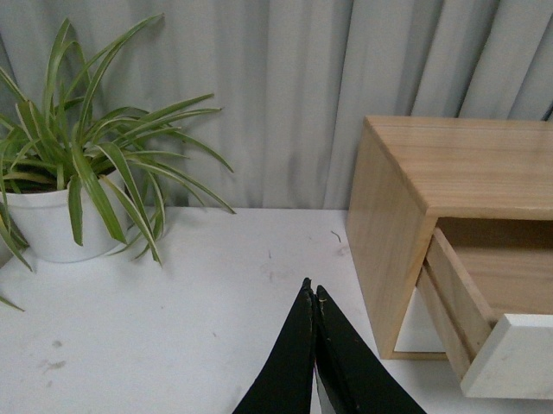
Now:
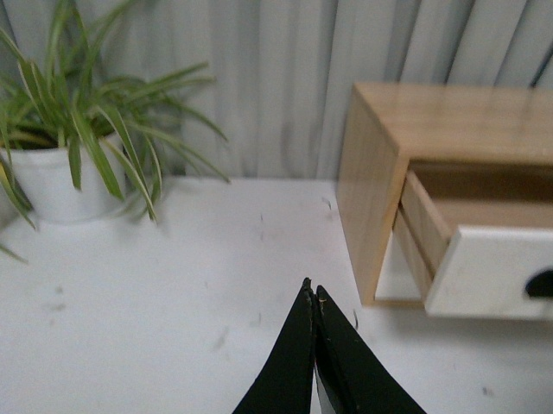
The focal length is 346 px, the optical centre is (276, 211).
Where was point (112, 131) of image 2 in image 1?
[113, 169]
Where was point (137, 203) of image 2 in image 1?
[139, 239]
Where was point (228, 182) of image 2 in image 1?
[233, 213]
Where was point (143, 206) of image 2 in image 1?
[145, 243]
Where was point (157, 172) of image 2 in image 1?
[160, 206]
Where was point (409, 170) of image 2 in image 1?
[437, 227]
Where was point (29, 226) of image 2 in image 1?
[26, 268]
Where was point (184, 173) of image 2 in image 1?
[187, 204]
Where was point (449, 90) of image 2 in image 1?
[465, 125]
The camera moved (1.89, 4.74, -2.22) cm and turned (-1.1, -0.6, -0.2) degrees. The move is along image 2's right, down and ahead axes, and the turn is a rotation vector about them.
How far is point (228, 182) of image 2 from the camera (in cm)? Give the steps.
Same point in image 1: (233, 213)
Lens distortion: small
With the camera's turn undone = (233, 213) rotated by (1.1, 0.6, 0.2) degrees = (237, 206)
Shift in y = 206 - 182 = 24 px
Pixels from centre = 206 - 211 = -5 px
Depth = (focal length · move down - pixels from centre · move ahead) / shift = (346 · 4.74 - (-5) · (-2.22)) / 24 = (1640.04 - 11.1) / 24 = 1628.94 / 24 = 67.9 cm
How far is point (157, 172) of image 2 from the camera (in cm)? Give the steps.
Same point in image 1: (160, 206)
Lens distortion: small
With the camera's turn undone = (160, 206) rotated by (1.1, 0.6, 0.2) degrees = (164, 199)
Shift in y = 199 - 172 = 27 px
Pixels from centre = 199 - 211 = -12 px
Depth = (focal length · move down - pixels from centre · move ahead) / shift = (346 · 4.74 - (-12) · (-2.22)) / 27 = (1640.04 - 26.64) / 27 = 1613.4 / 27 = 59.8 cm
